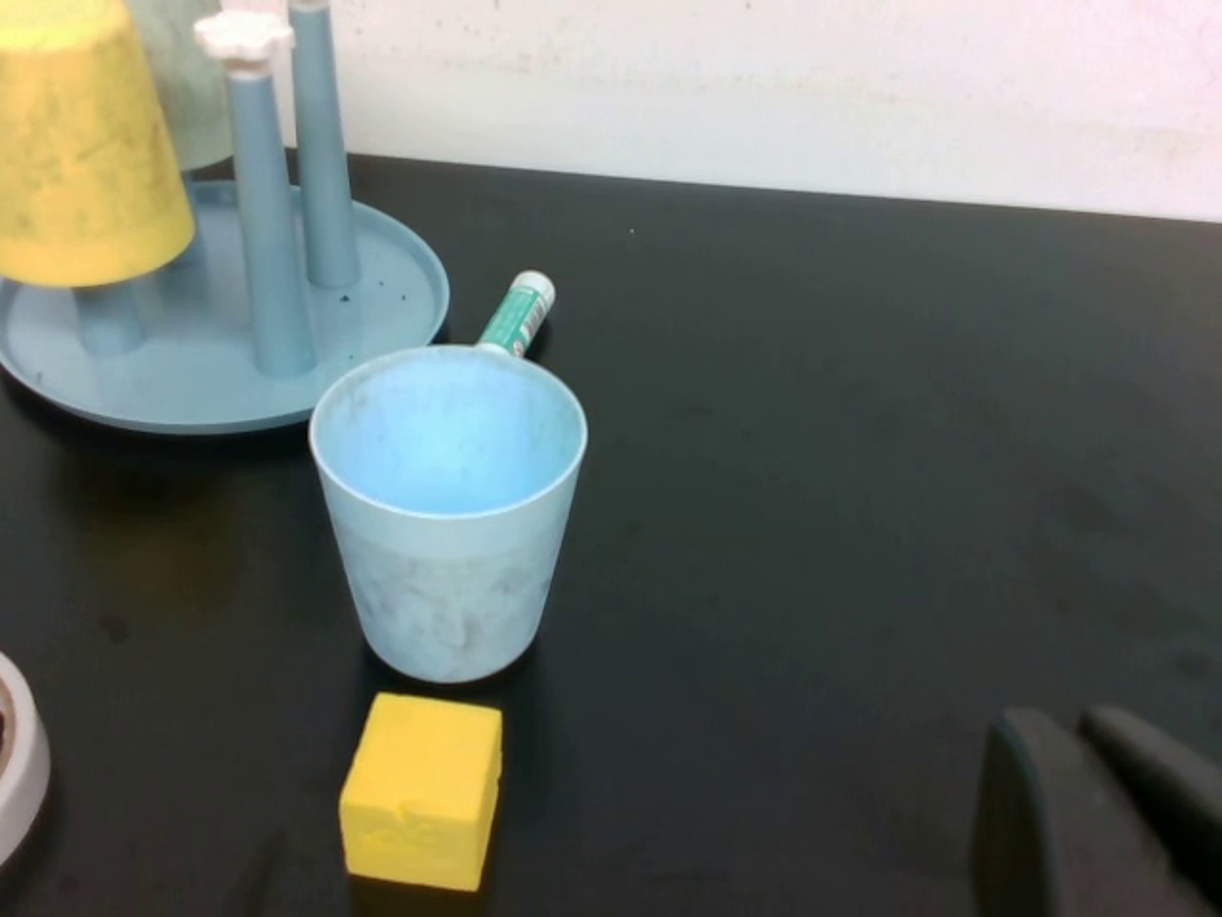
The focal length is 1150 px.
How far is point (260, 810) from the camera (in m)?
0.313
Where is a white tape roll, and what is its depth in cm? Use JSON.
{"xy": [27, 801], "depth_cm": 29.9}
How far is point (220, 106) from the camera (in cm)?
44.5
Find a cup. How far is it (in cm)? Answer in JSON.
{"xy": [447, 447], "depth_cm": 36.5}
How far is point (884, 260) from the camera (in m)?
0.567
